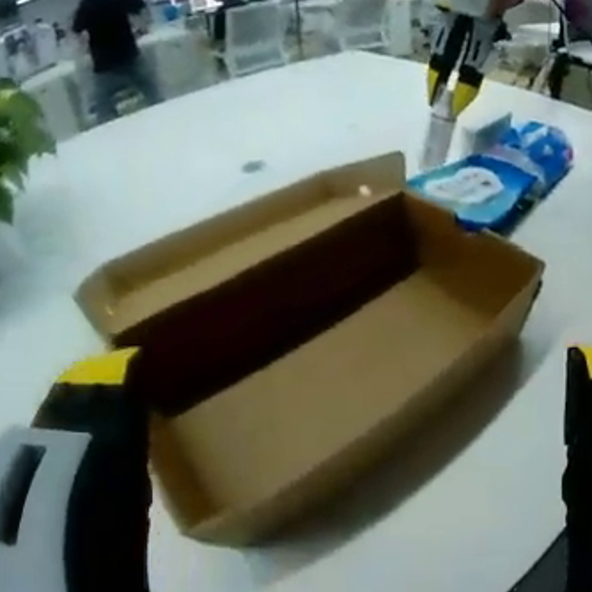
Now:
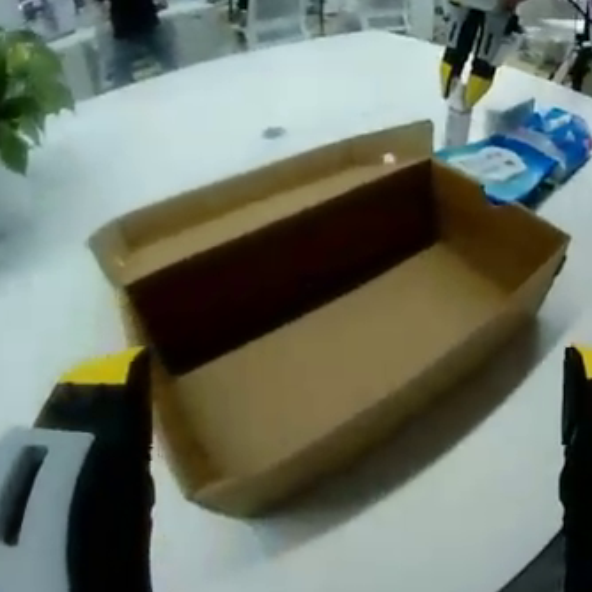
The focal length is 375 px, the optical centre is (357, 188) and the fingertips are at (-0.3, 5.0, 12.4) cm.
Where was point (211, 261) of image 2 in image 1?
[196, 305]
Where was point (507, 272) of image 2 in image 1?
[486, 299]
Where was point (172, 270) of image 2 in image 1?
[159, 317]
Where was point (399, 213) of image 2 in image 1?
[376, 246]
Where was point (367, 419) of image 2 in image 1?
[361, 445]
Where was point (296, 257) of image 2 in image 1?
[277, 298]
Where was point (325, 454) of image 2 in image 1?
[322, 480]
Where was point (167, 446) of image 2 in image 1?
[161, 484]
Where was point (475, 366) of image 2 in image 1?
[462, 388]
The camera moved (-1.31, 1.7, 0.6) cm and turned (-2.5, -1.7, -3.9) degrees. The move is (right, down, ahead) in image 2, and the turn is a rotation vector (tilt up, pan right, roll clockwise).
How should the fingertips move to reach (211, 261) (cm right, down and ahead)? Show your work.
Same point in image 1: (196, 305)
Lens distortion: too large to triangulate
Depth ~ 24.8 cm
Right of the camera ~ -10.3 cm
Down from the camera ~ 5.2 cm
From the fingertips = (right, down, depth) - fingertips = (-10.3, 5.2, 24.8) - (-0.3, 5.0, 12.4) = (-10.0, 0.2, 12.4) cm
Would the fingertips close on that exact spot? no
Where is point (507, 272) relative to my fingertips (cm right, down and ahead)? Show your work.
Same point in image 1: (486, 299)
Lens distortion: too large to triangulate
Depth ~ 30.8 cm
Right of the camera ~ 13.3 cm
Down from the camera ~ 7.5 cm
From the fingertips = (right, down, depth) - fingertips = (13.3, 7.5, 30.8) - (-0.3, 5.0, 12.4) = (13.6, 2.5, 18.4) cm
Would the fingertips close on that exact spot? no
